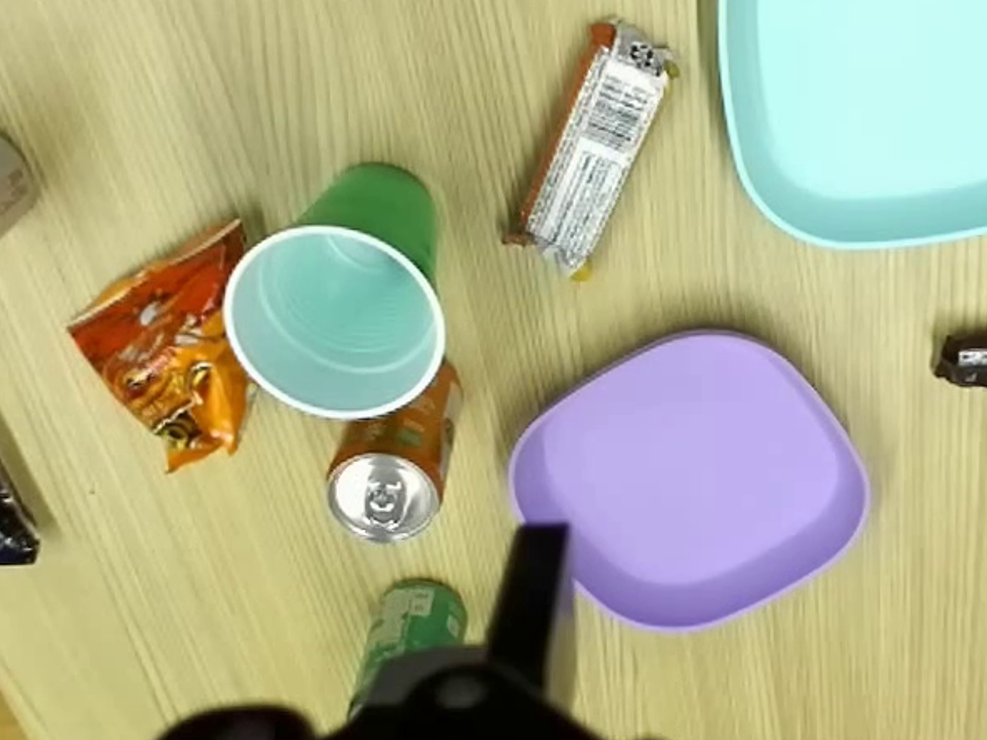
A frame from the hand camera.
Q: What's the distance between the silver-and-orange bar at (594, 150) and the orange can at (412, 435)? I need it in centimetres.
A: 16.4 centimetres.
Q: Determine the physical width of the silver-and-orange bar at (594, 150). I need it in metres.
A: 0.038 metres.
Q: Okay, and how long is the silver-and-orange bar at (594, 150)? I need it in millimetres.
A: 121 millimetres.
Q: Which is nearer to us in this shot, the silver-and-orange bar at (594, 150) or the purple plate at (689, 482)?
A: The silver-and-orange bar.
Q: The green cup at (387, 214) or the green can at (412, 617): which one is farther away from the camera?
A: The green can.
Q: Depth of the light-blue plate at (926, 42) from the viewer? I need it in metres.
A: 0.581 metres.
